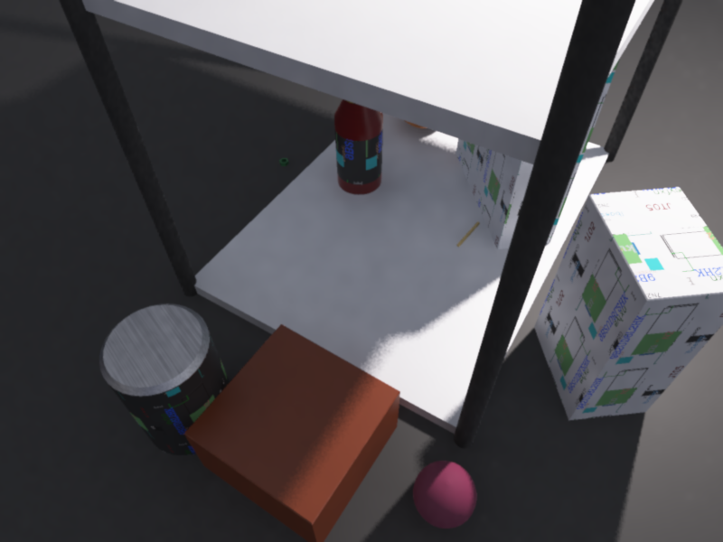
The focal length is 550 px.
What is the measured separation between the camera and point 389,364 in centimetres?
47.5

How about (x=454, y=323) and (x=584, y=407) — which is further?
(x=454, y=323)

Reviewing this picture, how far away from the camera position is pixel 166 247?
1.593ft

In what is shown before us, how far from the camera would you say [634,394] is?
42.8 cm

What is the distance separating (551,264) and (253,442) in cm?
33.5

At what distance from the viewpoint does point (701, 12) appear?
0.91m

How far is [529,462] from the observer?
1.417 ft

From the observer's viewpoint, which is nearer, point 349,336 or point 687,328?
point 687,328

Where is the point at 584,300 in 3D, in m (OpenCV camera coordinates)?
(0.165, 0.022, 0.407)

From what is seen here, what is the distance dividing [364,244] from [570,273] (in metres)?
0.21

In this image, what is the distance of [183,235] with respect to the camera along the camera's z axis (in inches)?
23.35

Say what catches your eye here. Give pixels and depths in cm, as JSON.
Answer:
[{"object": "box", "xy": [630, 302], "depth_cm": 34.4}, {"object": "ball", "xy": [445, 494], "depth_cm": 37.4}, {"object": "can", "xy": [164, 371], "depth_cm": 36.2}]

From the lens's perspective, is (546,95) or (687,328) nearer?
(546,95)

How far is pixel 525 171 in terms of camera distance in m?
0.48

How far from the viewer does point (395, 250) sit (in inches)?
22.00

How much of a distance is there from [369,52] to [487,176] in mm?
315

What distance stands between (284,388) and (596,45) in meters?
0.31

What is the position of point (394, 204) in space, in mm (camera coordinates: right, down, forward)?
(36, -73, 602)
